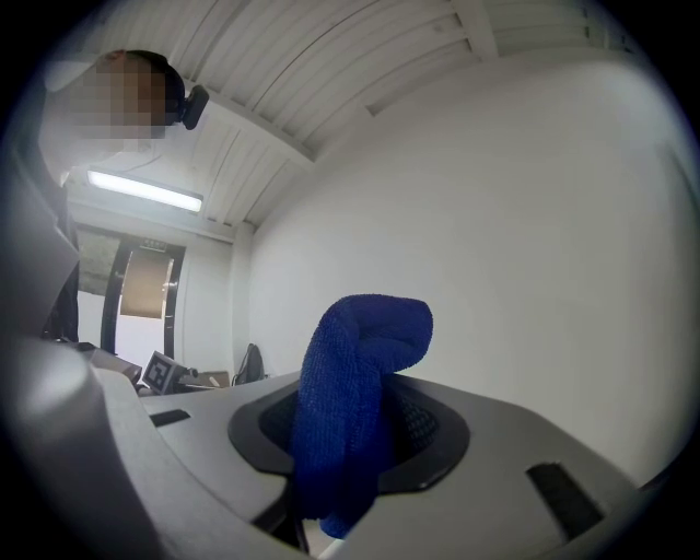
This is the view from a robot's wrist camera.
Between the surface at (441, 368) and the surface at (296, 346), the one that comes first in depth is the surface at (441, 368).
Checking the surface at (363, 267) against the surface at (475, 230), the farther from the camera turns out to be the surface at (363, 267).
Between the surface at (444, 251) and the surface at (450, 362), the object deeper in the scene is the surface at (444, 251).
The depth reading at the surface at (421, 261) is 52.0 centimetres.
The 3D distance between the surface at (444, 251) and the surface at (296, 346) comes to 84.5 centimetres.
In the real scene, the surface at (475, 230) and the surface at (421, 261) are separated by 20.0 centimetres, point to point.
